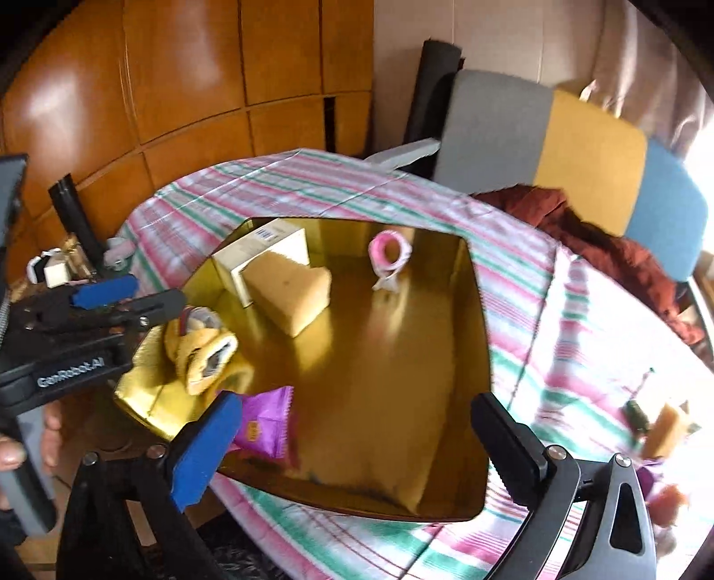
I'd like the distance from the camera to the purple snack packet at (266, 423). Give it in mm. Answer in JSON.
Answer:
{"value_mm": 166}
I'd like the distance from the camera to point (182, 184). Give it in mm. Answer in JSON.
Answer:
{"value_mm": 603}
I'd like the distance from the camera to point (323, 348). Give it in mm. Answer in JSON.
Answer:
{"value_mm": 251}
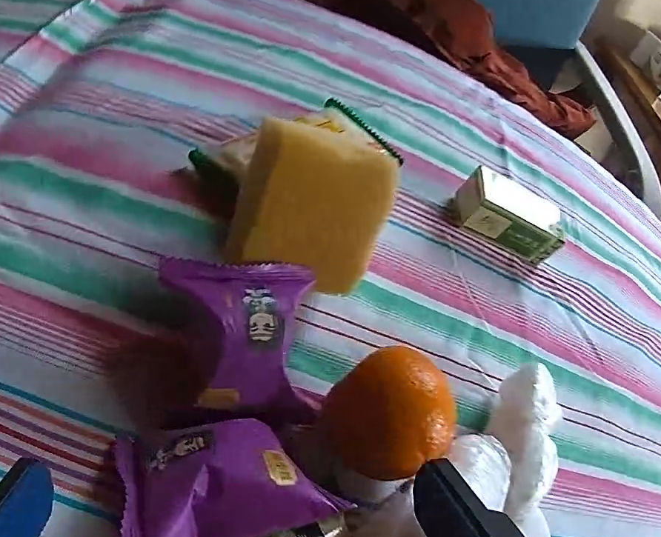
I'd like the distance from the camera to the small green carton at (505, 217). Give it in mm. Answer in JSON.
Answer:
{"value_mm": 264}
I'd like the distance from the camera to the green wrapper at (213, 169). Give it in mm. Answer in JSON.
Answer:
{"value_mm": 214}
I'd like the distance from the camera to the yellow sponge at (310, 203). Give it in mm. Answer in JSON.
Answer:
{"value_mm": 169}
